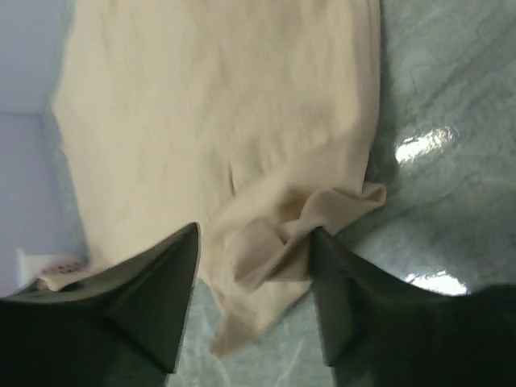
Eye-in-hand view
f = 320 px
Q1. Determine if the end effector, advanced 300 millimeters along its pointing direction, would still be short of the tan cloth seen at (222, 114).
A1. no

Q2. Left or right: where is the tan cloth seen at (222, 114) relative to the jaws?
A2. left

